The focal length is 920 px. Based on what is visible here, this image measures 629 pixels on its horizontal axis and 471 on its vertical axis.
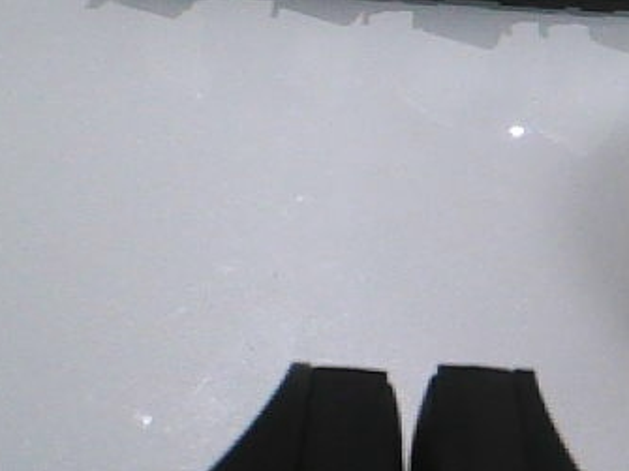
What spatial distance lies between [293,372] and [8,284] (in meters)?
0.370

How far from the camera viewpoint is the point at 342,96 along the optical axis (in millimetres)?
568

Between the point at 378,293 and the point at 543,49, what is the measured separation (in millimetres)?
254

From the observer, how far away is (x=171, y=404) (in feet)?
1.320

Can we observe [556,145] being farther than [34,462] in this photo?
Yes

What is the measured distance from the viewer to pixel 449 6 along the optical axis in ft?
2.121

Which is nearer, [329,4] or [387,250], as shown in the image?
[387,250]

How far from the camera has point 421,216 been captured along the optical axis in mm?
487

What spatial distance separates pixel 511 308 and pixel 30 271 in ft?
0.762

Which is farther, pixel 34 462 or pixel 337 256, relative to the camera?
pixel 337 256

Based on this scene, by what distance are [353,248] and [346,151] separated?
0.264ft

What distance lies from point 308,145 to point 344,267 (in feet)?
0.332

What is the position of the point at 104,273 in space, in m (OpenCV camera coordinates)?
(-0.101, 0.018, 0.460)

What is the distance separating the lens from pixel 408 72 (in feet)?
1.924

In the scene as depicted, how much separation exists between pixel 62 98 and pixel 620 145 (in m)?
0.331

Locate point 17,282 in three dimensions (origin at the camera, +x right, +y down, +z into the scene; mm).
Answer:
(-139, 22, 455)

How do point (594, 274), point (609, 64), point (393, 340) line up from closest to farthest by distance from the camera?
point (393, 340) < point (594, 274) < point (609, 64)

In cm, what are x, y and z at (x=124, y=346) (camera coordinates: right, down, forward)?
(-8.4, 5.0, 42.6)

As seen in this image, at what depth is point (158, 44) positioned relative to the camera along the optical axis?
608 millimetres

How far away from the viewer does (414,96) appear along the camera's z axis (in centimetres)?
56.8

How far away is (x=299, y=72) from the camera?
0.586 meters

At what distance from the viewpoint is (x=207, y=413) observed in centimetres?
39.9

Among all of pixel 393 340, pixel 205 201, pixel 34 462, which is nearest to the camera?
pixel 34 462
